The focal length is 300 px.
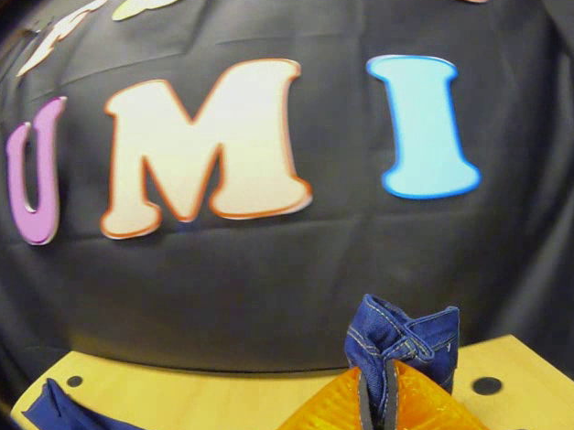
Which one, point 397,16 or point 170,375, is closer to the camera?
point 397,16

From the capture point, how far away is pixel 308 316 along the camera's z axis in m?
0.51

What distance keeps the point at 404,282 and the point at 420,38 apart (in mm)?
532

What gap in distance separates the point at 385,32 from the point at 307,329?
0.66 m

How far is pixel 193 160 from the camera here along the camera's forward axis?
47.6 centimetres

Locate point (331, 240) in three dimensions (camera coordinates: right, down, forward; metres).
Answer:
(0.074, 0.047, 0.480)

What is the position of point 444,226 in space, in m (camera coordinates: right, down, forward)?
(0.268, 0.020, 0.448)

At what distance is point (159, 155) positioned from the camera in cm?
48.1

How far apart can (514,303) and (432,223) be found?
1.153 ft

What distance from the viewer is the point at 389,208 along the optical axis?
46.7 cm

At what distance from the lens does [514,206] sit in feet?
1.43

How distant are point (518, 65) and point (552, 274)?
0.57 metres

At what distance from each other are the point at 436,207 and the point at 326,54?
366 millimetres

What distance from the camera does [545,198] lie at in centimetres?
42.6

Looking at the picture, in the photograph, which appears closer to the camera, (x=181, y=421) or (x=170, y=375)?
(x=181, y=421)

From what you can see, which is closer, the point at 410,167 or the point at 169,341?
the point at 410,167

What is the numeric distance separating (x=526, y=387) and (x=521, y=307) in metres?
0.24

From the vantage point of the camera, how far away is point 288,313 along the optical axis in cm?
51.3

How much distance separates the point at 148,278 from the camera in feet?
1.71

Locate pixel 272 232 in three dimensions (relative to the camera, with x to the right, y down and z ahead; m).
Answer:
(-0.025, 0.033, 0.485)

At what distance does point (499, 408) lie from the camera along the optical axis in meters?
0.30
